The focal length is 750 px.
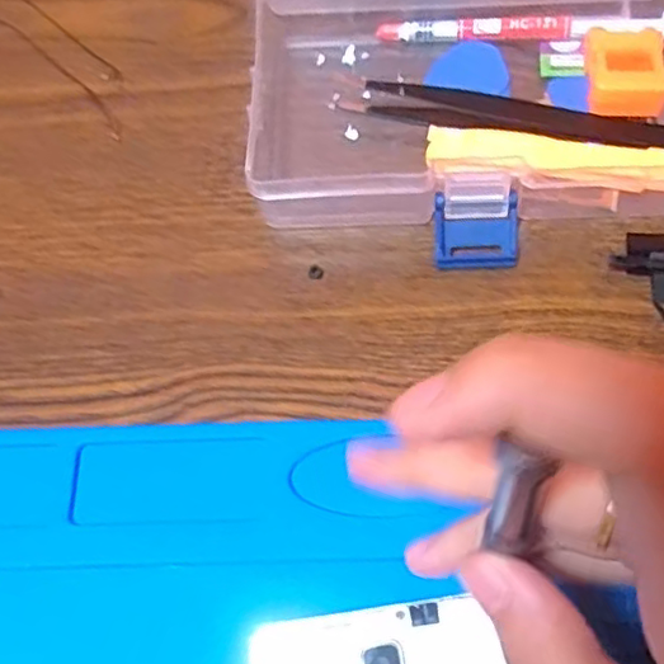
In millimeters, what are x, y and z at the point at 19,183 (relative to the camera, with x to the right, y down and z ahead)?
(-108, -50, 283)

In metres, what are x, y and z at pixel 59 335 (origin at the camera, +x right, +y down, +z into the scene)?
(-0.087, 0.003, 0.253)

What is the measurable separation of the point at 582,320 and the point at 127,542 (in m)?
0.154

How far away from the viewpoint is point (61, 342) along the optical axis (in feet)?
0.828

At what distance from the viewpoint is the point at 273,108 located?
0.931 feet

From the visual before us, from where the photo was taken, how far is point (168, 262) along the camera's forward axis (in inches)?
10.34

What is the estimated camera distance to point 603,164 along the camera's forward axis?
0.252m

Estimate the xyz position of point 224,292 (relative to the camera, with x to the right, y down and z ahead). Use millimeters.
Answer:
(-35, -12, 257)

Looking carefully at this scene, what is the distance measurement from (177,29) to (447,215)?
0.136m

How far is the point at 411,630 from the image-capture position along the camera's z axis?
0.630ft

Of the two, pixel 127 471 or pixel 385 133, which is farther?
pixel 385 133

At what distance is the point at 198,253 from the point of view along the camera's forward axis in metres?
0.263

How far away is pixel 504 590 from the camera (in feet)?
0.459

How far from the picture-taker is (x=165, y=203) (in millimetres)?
273

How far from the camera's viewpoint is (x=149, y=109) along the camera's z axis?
11.47 inches

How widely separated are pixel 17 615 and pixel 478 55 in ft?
0.781

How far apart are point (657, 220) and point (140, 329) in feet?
0.572

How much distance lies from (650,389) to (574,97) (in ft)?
0.641

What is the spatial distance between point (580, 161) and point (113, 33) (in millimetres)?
182
